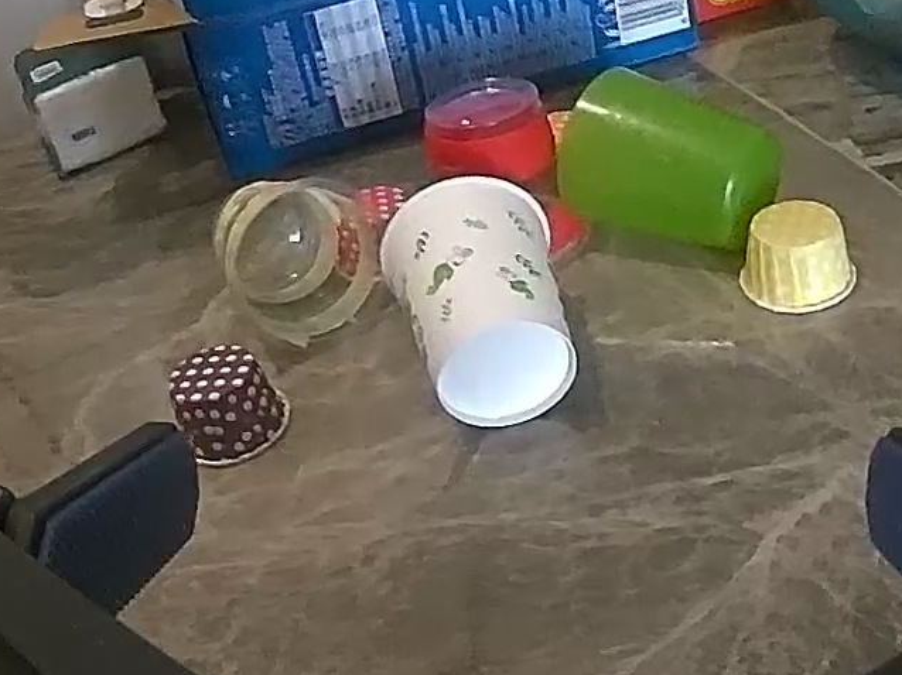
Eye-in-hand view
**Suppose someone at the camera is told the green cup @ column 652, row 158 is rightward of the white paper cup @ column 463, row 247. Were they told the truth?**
yes

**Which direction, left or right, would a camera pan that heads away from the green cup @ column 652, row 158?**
left

